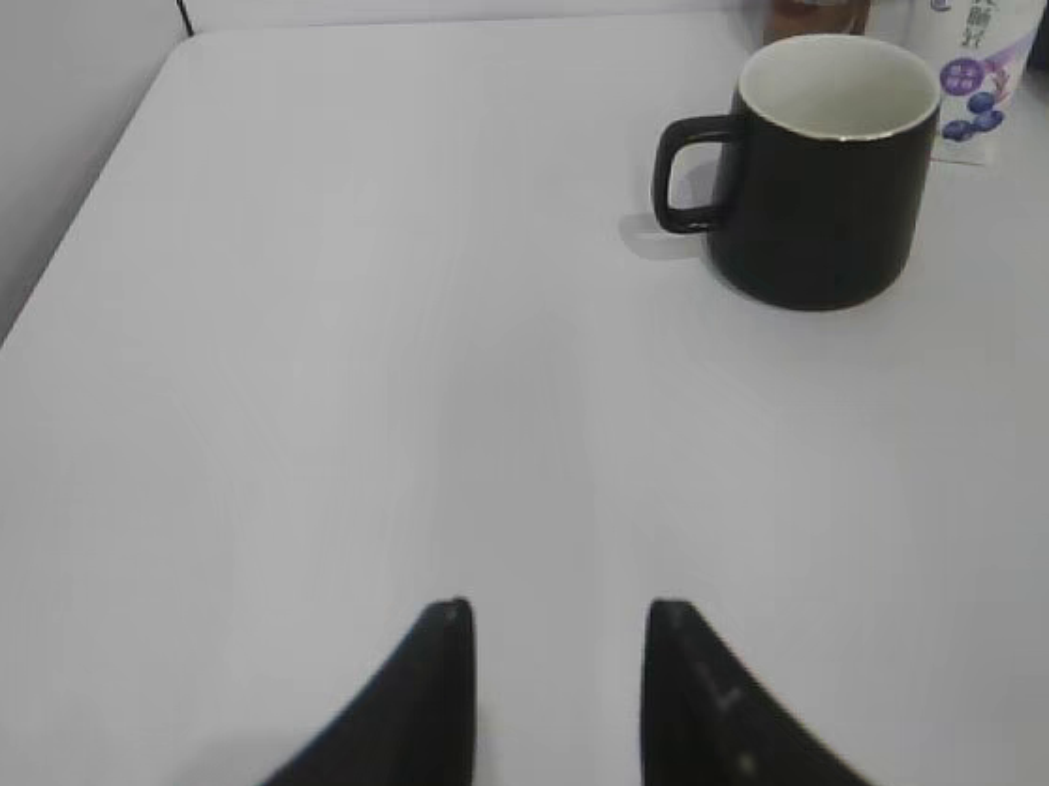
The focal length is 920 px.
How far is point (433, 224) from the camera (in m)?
0.463
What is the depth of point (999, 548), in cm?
32.3
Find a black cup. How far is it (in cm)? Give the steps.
Pixel: (803, 168)
Endpoints: (663, 137), (922, 193)
Size in the image = √((922 − 663)² + (193 − 137)²) = 265 px
True size ≈ 10.9 cm
Distance from the camera = focal length × true size / size in the image = 920 × 10.9 / 265 = 37.8 cm
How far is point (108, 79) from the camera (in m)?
0.531
